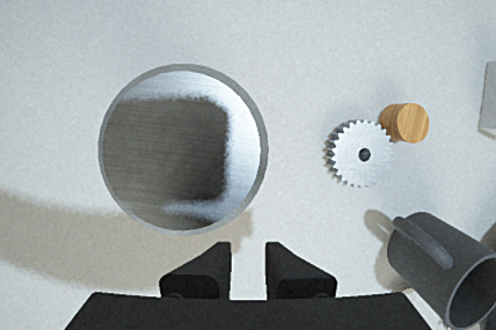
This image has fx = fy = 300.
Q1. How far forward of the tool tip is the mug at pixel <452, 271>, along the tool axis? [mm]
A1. 34 millimeters

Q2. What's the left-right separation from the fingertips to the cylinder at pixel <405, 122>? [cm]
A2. right 11.8 centimeters

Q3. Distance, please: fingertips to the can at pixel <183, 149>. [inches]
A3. 2.0 inches

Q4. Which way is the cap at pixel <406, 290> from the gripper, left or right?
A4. right

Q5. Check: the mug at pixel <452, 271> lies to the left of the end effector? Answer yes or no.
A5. no

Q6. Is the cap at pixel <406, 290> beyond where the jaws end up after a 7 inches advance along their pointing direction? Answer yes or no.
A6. no

